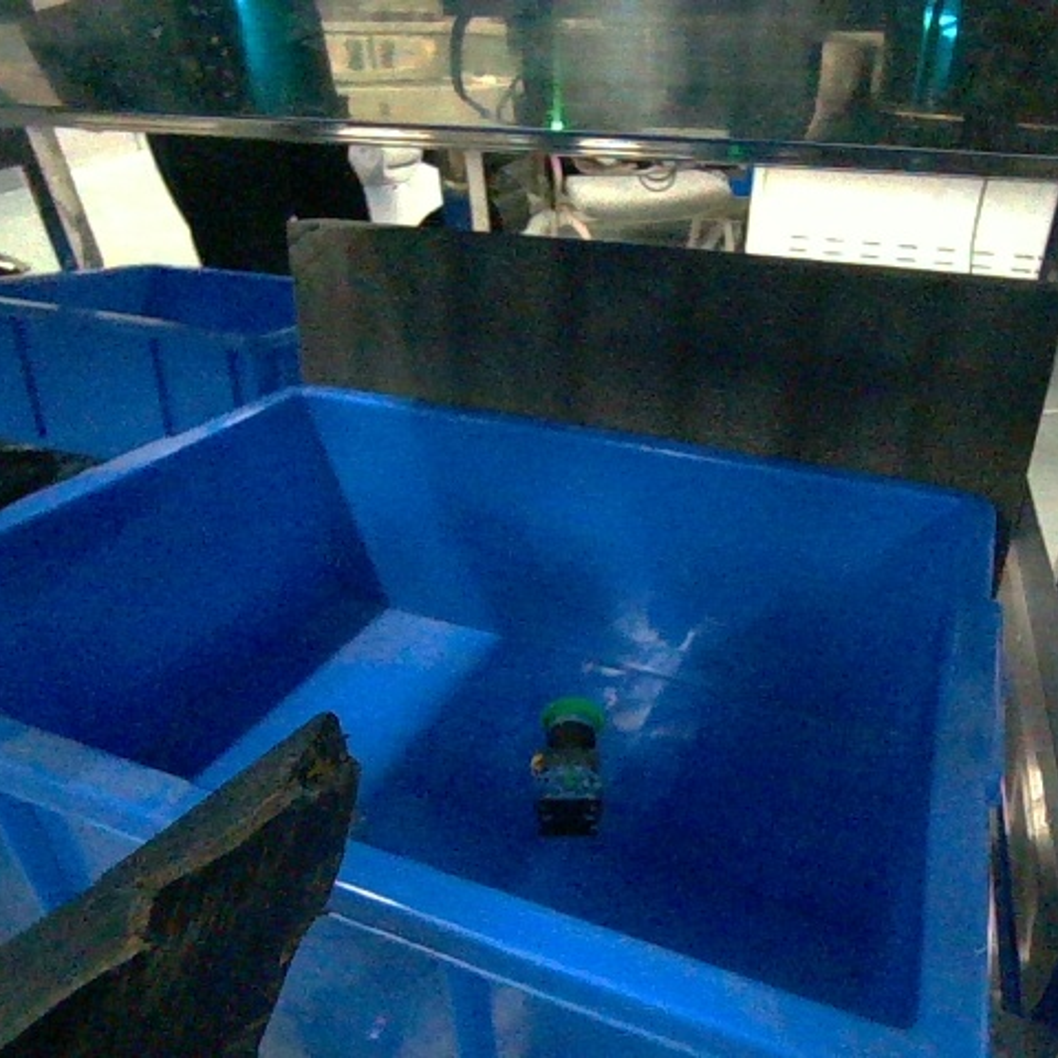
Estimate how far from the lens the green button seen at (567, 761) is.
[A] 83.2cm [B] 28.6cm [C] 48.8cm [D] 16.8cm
[C] 48.8cm
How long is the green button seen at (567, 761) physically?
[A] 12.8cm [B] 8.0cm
[B] 8.0cm
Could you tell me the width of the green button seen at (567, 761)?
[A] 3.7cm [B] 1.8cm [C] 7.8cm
[A] 3.7cm
